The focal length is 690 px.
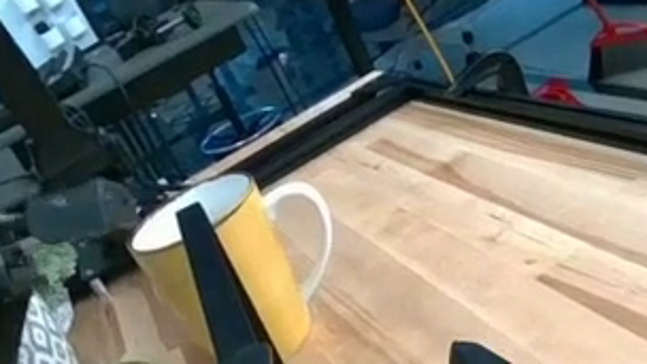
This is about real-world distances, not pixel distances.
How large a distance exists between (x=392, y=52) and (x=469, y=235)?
3.140 metres

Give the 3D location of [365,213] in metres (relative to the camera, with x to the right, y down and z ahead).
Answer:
(0.037, 0.030, 0.626)

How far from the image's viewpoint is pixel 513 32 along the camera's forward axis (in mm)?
3621

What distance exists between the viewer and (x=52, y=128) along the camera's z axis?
0.668m

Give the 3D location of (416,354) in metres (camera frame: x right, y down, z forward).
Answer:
(0.057, 0.107, 0.421)

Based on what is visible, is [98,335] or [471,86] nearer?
[98,335]

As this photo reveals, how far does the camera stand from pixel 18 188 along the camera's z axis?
40.86 inches

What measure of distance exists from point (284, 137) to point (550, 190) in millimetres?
416

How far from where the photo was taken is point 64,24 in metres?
3.155

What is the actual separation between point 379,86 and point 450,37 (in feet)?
10.146

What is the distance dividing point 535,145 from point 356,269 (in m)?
0.193

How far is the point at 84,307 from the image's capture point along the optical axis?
2.347 ft

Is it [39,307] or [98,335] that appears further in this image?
[98,335]

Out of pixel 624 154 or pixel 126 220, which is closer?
pixel 126 220

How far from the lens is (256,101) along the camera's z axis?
3601 millimetres

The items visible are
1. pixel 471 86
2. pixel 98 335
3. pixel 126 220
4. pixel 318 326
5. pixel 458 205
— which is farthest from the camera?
pixel 471 86

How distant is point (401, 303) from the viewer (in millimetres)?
475

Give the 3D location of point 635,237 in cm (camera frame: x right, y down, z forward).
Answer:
(19.4, 3.5, 43.3)

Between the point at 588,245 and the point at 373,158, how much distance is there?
314 millimetres

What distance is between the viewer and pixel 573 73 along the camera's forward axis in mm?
2919

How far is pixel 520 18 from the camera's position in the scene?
3713 millimetres

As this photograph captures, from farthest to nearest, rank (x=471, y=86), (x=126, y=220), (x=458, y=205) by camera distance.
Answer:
(x=471, y=86) > (x=458, y=205) > (x=126, y=220)

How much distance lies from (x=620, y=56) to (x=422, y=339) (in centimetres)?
263.5
